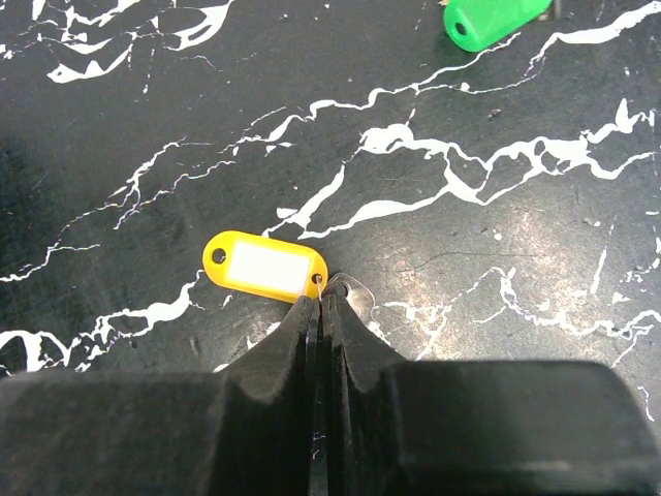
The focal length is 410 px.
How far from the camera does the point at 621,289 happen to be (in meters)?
0.15

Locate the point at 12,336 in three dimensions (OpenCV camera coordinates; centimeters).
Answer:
(-12.5, 3.3, 15.7)

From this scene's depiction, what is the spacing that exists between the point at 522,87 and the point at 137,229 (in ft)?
0.54

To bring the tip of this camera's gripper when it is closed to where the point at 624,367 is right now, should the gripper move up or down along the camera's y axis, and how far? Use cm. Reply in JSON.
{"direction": "down", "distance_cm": 2.7}

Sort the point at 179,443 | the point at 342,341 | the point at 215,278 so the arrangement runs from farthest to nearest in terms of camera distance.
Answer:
the point at 215,278
the point at 342,341
the point at 179,443

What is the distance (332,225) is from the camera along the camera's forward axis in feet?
0.52

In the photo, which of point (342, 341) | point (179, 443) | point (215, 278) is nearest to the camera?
point (179, 443)

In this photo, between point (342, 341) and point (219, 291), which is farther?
point (219, 291)

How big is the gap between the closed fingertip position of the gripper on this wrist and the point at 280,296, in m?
0.01

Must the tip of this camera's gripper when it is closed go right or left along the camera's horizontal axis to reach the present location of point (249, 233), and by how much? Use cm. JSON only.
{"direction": "left", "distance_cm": 2.4}

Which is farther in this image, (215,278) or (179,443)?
(215,278)

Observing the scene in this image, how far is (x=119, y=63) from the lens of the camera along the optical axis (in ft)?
0.54

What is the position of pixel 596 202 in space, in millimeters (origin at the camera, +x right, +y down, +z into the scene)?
(104, -20, 158)

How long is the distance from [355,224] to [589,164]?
3.76 inches

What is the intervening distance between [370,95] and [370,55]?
0.02 meters

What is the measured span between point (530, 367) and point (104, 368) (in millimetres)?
164

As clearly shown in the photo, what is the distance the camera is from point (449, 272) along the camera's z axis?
0.514 ft

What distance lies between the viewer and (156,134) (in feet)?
0.53

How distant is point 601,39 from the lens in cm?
16.2

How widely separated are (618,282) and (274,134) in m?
0.15

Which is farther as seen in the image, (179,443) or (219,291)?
(219,291)

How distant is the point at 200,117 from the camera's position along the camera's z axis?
16.3 centimetres

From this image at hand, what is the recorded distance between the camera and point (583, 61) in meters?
0.16

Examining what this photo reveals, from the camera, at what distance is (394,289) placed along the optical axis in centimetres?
15.6

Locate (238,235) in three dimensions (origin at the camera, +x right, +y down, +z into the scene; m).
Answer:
(-0.035, -0.006, 0.153)

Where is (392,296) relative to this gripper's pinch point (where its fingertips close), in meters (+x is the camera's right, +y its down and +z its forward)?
(0.032, 0.000, 0.007)

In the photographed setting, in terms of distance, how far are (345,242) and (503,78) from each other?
9.2cm
